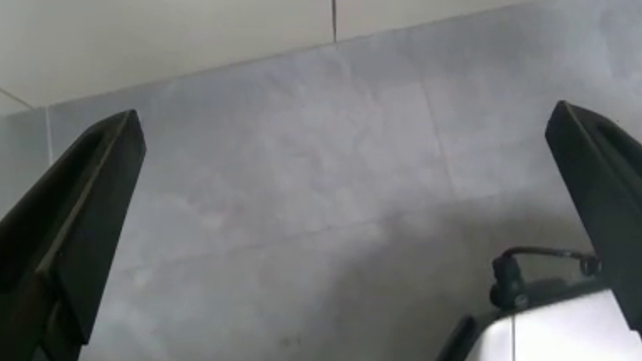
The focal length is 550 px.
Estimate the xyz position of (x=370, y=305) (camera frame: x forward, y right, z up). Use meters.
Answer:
(0.724, 0.063, -0.162)

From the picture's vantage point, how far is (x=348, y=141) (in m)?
0.758

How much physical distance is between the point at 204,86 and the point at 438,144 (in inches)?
13.41

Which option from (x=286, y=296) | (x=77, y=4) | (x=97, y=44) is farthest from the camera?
(x=286, y=296)

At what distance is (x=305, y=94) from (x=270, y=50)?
13.1cm

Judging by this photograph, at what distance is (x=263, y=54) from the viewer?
2.138 ft

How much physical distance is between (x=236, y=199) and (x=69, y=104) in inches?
9.49

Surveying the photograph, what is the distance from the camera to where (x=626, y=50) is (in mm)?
796

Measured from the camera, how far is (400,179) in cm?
75.1

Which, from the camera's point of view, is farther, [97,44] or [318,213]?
[318,213]

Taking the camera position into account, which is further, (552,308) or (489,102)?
(489,102)

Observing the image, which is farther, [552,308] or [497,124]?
[497,124]

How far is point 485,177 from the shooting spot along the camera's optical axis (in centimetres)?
75.3

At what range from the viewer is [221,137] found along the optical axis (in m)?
0.752

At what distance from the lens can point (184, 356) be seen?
710 millimetres

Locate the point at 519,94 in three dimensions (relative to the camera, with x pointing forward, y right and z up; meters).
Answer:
(0.777, 0.281, 0.123)

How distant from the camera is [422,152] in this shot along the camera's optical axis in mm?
758

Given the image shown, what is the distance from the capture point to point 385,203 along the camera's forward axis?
2.442 ft

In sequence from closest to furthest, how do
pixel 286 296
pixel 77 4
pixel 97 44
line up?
1. pixel 77 4
2. pixel 97 44
3. pixel 286 296

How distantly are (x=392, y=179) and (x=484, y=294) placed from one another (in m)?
0.192

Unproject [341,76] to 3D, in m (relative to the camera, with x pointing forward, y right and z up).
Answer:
(0.778, 0.029, 0.151)

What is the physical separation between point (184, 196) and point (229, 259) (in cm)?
10.5

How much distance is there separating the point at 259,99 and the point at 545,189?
41.3 cm
